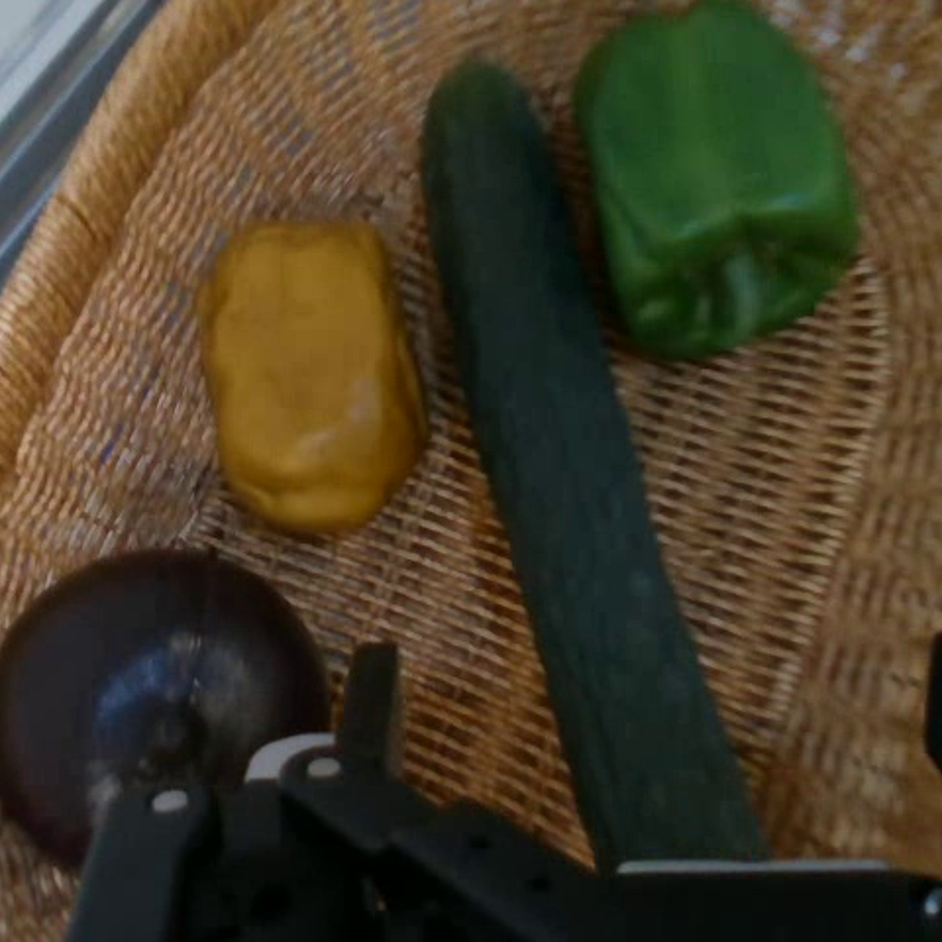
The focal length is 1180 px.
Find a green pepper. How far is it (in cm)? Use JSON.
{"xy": [717, 175], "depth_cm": 29.2}
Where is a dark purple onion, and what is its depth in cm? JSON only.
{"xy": [146, 687], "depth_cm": 26.7}
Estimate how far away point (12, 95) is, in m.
0.416
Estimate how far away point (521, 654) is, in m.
0.328
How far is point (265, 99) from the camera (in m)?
0.348
